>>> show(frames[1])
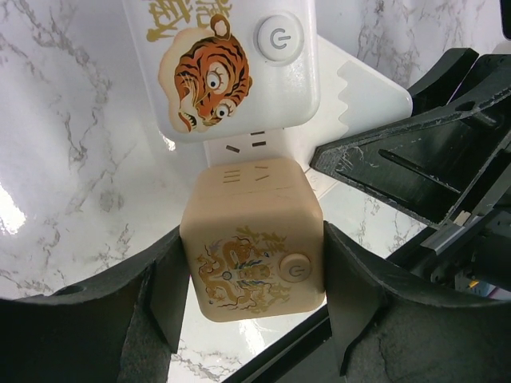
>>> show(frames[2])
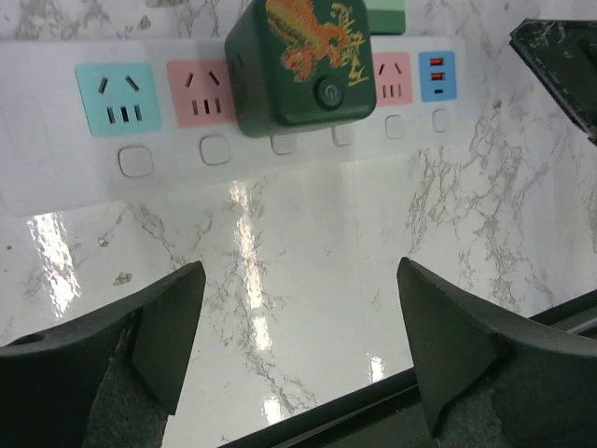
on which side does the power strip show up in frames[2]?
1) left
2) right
1
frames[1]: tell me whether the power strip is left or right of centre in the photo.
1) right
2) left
1
